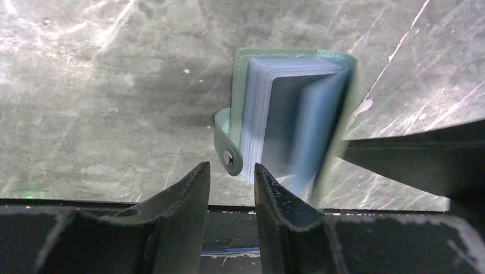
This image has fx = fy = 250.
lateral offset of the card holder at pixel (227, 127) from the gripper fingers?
0.5 cm left
